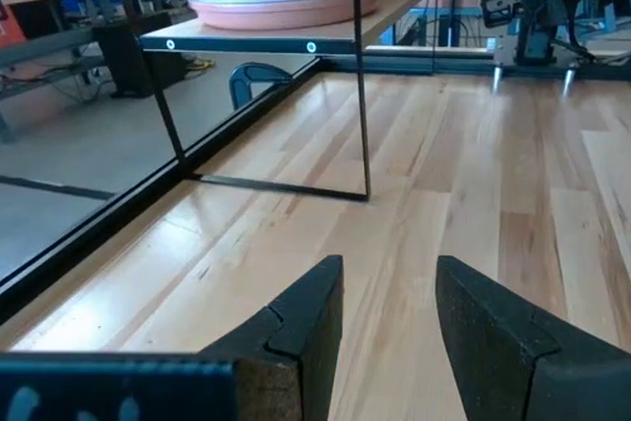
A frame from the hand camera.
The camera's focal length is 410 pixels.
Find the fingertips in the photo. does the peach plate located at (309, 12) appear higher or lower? In the photo, the peach plate located at (309, 12) appears higher than the fingertips.
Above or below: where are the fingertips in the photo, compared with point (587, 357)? The fingertips appear above point (587, 357) in the photo.
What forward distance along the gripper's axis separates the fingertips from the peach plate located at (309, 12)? Approx. 22.9 cm.
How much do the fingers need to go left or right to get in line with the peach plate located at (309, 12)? Estimate: 4.6 cm left.
